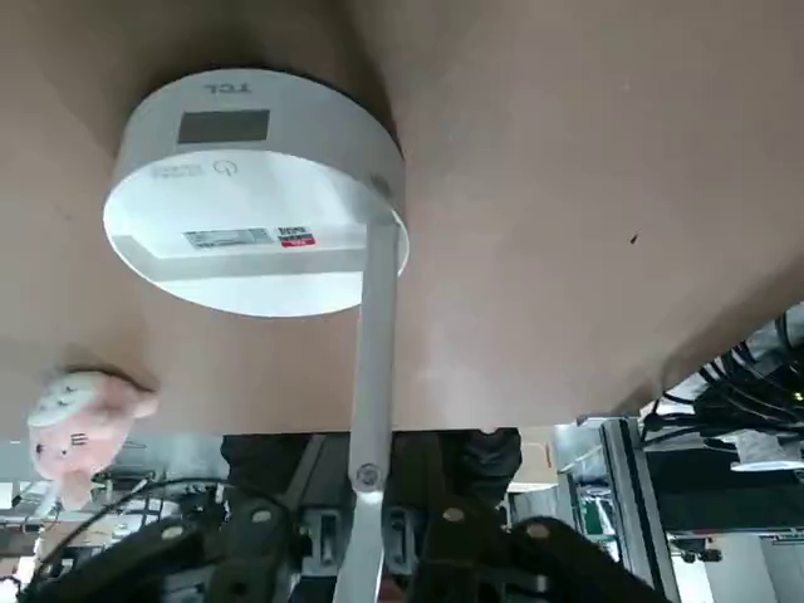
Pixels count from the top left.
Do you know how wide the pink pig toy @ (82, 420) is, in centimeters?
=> I'd put it at 7.7 cm.
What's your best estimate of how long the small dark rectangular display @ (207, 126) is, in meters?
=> It measures roughly 0.028 m.
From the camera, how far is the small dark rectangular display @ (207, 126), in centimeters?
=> It's 15.2 cm away.
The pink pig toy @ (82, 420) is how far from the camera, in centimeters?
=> It's 39.6 cm away.
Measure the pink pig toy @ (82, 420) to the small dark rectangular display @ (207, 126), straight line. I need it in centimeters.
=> ~35.2 cm
